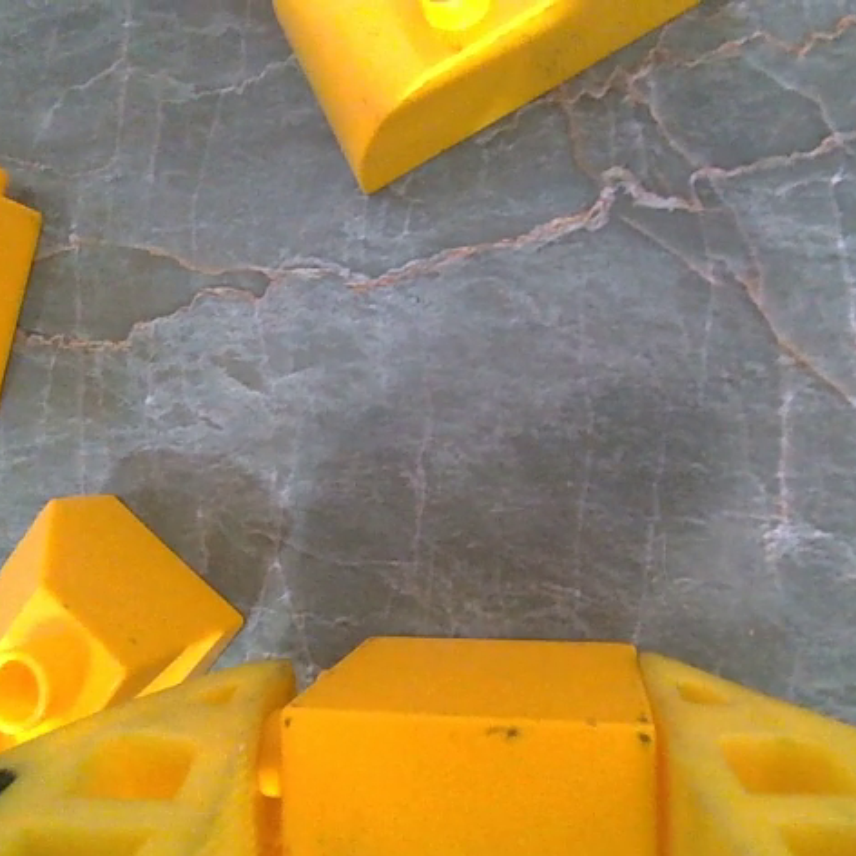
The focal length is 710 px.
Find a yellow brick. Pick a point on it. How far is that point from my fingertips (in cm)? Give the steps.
Where the fingertips would meet: at (461, 696), depth ≈ 9.3 cm
Yellow brick: at (461, 697), depth ≈ 7.9 cm
Forward = object depth - fingertip depth = 7.9 - 9.3 = -1.4 cm
Right of the fingertips ≈ 0.0 cm
Down from the fingertips ≈ -0.5 cm
Distance = √(forward² + right² + down²) = √((-1.4)² + 0.0² + (-0.5)²) = 1.5 cm
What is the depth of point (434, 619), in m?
0.104
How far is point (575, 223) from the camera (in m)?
0.102
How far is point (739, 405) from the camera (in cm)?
9.7
